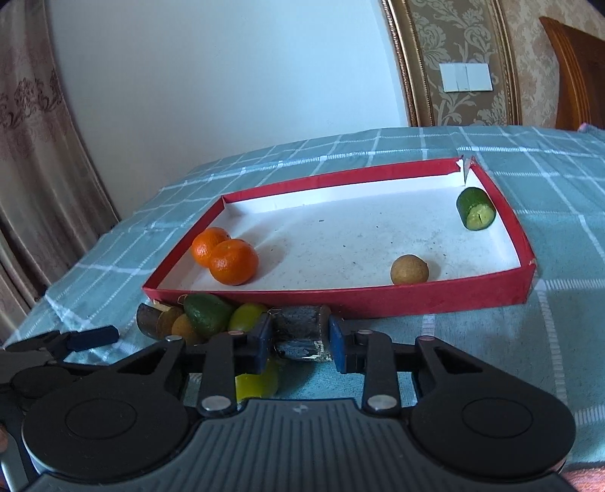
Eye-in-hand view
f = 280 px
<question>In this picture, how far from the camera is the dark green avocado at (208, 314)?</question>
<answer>About 17.9 cm.</answer>
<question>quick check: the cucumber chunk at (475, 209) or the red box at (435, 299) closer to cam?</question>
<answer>The red box.</answer>
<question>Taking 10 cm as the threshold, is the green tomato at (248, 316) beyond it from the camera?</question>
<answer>Yes.</answer>
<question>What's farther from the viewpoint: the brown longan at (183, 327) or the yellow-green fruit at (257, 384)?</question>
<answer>The brown longan.</answer>
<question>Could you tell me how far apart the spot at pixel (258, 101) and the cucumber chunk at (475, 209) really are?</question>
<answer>About 80.6 cm.</answer>
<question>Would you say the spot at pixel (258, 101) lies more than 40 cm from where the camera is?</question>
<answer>Yes.</answer>
